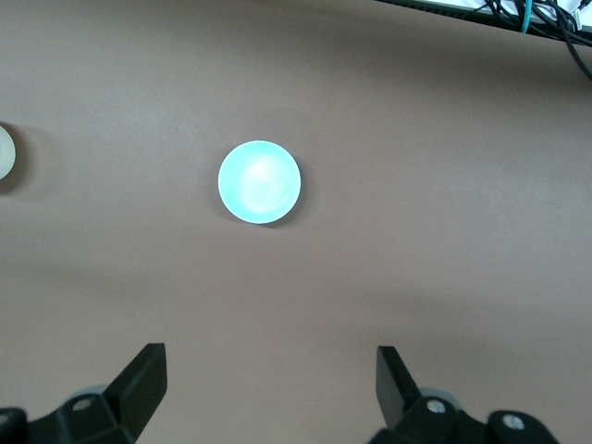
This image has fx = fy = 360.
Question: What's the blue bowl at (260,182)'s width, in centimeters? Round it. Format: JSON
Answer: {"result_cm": 12}

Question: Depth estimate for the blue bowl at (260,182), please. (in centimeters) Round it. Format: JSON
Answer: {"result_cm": 56}

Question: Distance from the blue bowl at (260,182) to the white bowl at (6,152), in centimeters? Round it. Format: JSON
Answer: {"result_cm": 39}

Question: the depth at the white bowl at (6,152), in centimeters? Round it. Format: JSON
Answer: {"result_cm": 54}

